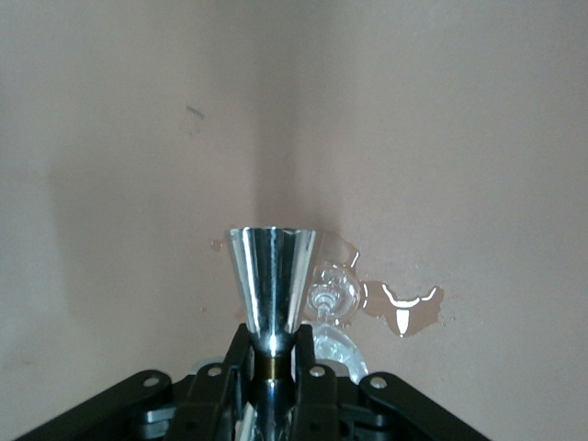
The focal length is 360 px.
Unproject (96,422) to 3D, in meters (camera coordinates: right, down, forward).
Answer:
(-0.052, 0.052, 0.092)

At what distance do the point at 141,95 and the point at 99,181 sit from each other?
0.10 meters

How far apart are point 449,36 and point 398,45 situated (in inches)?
1.62

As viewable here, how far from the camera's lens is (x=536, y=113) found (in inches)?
11.52

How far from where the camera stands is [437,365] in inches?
14.18

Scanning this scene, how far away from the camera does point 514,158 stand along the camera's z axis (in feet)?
0.99

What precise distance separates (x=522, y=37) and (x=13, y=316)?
0.61m

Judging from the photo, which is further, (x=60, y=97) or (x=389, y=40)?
(x=60, y=97)

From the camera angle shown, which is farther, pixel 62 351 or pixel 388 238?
pixel 62 351

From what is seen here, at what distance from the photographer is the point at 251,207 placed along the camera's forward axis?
0.35 meters

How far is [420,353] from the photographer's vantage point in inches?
14.19

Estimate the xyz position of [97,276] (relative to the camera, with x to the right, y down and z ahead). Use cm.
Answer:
(-22.7, 5.9, 40.4)

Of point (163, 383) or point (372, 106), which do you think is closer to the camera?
point (163, 383)

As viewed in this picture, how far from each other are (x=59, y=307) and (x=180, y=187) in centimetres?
22.5

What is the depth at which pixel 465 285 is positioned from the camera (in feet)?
1.10

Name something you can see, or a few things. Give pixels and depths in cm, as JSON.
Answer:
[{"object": "silvery hourglass jigger", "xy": [271, 285], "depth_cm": 13.7}]

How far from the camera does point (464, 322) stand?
1.132 feet

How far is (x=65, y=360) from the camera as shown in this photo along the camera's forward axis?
1.452 feet
